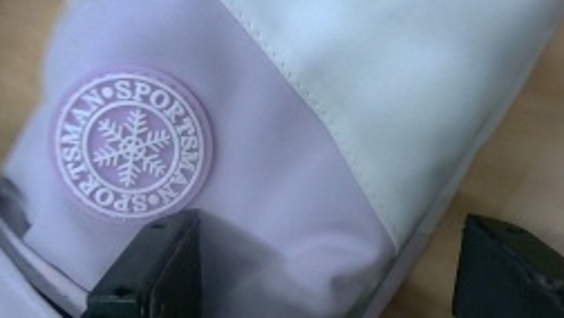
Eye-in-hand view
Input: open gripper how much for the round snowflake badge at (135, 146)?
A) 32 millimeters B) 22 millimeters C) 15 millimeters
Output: A) 32 millimeters
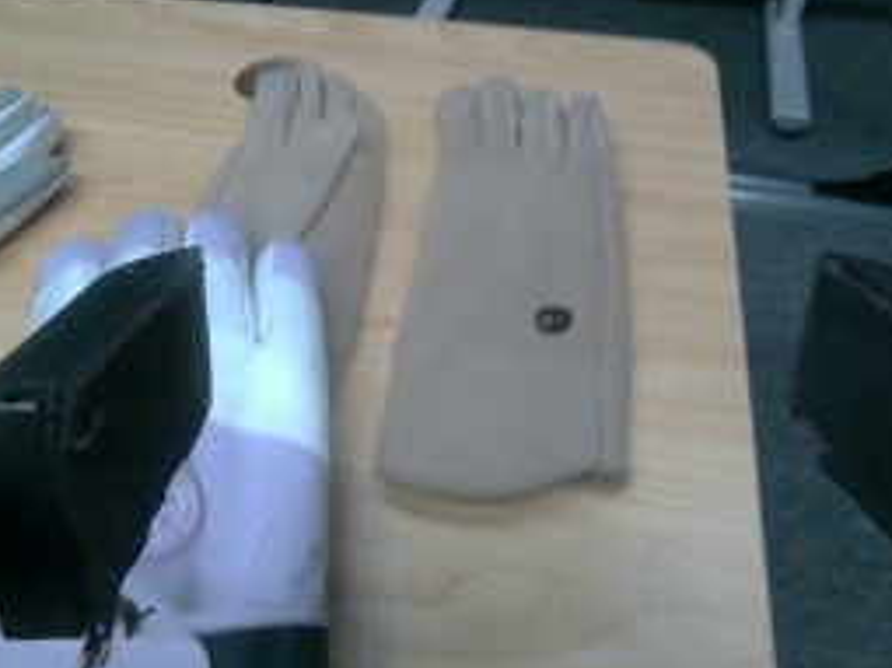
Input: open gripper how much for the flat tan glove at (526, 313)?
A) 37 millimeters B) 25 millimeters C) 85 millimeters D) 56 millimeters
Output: C) 85 millimeters
